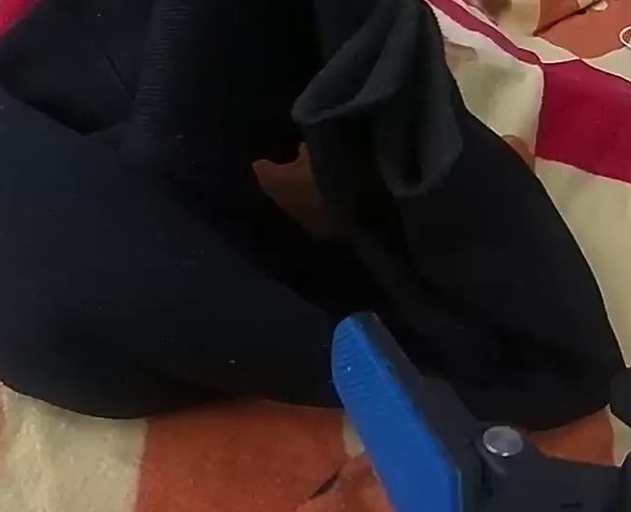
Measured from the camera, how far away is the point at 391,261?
20.5cm

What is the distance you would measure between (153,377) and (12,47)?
0.533 feet

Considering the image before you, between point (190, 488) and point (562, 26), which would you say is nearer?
point (190, 488)

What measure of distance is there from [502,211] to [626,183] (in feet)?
0.729

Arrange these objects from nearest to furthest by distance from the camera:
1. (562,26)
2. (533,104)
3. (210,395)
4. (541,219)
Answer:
(210,395) < (541,219) < (533,104) < (562,26)

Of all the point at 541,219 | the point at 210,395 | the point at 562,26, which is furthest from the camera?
the point at 562,26

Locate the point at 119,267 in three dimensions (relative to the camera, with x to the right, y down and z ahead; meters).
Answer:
(-0.058, 0.004, 0.168)

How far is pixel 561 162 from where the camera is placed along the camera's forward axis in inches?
15.16

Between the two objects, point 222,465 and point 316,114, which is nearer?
point 316,114

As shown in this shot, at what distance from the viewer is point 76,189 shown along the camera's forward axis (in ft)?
0.561

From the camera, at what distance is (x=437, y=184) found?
0.182 metres

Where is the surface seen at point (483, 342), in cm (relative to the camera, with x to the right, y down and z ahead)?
(6.7, 3.4, 22.4)

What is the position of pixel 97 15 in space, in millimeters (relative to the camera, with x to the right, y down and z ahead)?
(-92, -105, 228)

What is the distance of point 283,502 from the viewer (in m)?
0.194

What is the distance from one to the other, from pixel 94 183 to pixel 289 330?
0.076m

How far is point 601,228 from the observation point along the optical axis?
14.43 inches

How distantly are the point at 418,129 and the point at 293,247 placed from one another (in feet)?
0.197

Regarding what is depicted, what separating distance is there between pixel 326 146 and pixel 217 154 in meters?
0.038

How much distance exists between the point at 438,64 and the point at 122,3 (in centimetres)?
13.4

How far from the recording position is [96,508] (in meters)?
0.170

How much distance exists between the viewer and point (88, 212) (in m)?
0.170

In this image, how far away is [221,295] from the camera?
0.174 metres

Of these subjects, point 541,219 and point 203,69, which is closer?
point 203,69
